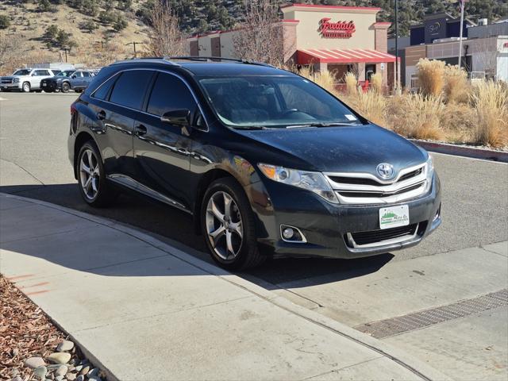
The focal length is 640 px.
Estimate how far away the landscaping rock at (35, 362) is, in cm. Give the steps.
Edges: (24, 365), (44, 360)
Actual span: about 11.9 cm
Span in the image = sqrt((44 - 24)^2 + (365 - 360)^2) = 21 px
Distance = focal length * actual span / span in the image = 640 * 11.9 / 21 = 362.7 cm
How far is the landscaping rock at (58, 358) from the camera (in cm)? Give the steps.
Edges: (46, 358), (71, 357)
Actual span: about 14.7 cm
Span in the image = sqrt((71 - 46)^2 + (358 - 357)^2) = 25 px
Distance = focal length * actual span / span in the image = 640 * 14.7 / 25 = 376.3 cm
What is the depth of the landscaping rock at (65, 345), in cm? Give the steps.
Edges: (57, 346), (74, 346)
Actual span: about 10.4 cm
Span in the image = 74 - 57 = 17 px
Distance = focal length * actual span / span in the image = 640 * 10.4 / 17 = 391.5 cm
